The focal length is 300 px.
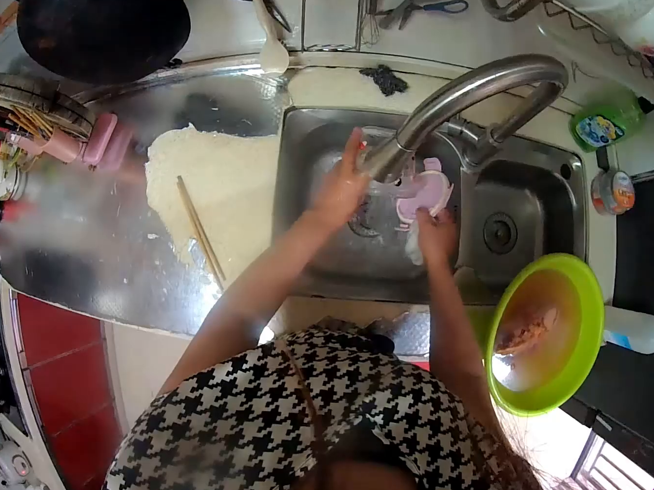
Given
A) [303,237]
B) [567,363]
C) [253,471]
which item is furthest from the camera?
[567,363]

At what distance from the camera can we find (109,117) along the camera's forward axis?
0.547 m

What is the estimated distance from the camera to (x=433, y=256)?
0.463 m

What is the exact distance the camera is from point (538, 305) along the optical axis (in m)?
0.475

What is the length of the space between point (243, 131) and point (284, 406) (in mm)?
514

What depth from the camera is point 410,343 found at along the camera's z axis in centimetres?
53.5

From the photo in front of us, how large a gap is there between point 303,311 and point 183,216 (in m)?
0.308

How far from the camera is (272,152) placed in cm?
55.9

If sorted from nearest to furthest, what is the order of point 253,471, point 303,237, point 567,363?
point 253,471
point 303,237
point 567,363

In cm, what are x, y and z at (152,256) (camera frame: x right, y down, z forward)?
(-37.0, 2.2, 56.5)

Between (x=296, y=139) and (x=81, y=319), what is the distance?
4.546ft

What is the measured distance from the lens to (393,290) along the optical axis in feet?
2.313

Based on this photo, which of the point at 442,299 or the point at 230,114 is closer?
the point at 442,299

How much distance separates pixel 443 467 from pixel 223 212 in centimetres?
53.6

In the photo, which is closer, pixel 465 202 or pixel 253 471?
pixel 253 471

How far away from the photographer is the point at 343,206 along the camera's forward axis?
43.1cm

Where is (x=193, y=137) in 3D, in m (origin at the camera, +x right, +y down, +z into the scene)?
(-0.280, -0.228, 0.564)

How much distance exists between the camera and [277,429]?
0.201m

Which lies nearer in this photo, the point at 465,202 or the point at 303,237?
the point at 303,237

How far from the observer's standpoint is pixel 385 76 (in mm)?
525

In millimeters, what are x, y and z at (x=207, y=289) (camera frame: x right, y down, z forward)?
(-236, 87, 556)

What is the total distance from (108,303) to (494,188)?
1082 millimetres

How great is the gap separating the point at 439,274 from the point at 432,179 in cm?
20.2
